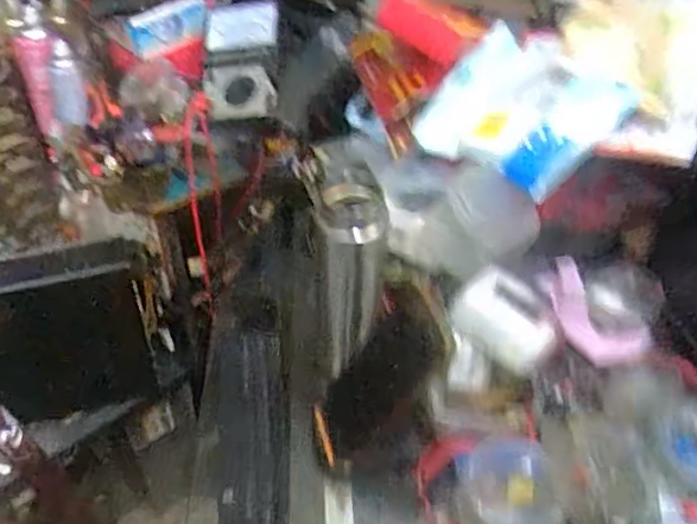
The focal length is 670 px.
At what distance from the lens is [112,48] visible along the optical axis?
1000 mm

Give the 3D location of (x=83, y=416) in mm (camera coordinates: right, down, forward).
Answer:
(-447, 261, 1101)

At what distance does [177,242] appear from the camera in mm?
977

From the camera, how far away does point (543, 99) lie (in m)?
0.689

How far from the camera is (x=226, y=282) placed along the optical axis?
101.4cm

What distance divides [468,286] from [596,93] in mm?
234

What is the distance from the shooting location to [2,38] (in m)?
1.000

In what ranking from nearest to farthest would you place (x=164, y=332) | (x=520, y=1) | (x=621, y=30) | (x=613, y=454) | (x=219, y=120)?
(x=613, y=454) < (x=621, y=30) < (x=520, y=1) < (x=219, y=120) < (x=164, y=332)

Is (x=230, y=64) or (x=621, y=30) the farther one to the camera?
(x=230, y=64)

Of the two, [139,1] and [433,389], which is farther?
[139,1]

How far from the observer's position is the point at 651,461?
0.540 m

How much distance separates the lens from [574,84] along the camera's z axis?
2.217 ft

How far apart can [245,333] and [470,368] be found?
54.5 centimetres

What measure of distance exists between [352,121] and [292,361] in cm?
40.8

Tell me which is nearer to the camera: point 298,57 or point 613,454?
point 613,454

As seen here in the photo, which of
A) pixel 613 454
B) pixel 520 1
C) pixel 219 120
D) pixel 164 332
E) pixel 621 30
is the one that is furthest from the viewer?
pixel 164 332

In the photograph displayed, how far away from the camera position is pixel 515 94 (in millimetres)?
701

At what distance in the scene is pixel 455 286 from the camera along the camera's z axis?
61.7 centimetres

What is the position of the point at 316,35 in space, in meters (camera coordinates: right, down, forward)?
(-0.051, -0.355, 1.054)

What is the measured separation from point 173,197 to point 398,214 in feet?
1.235

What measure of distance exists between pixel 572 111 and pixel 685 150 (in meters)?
0.109

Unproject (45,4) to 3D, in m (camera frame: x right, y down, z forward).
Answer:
(-0.477, -0.406, 1.036)

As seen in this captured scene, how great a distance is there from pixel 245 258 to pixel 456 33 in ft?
1.446
